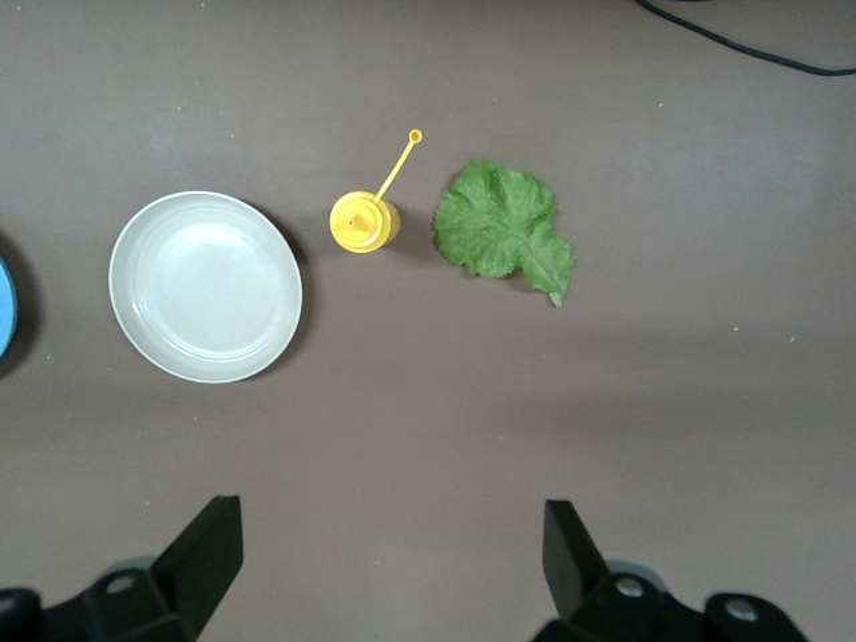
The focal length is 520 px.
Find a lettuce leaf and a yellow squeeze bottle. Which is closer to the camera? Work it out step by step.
Lettuce leaf: pixel (495, 214), depth ≈ 52.3 cm
Yellow squeeze bottle: pixel (364, 221), depth ≈ 38.9 cm
Depths: 38.9 < 52.3
Answer: yellow squeeze bottle
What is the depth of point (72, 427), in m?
0.583
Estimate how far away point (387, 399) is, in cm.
57.5
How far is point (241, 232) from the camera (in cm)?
53.0
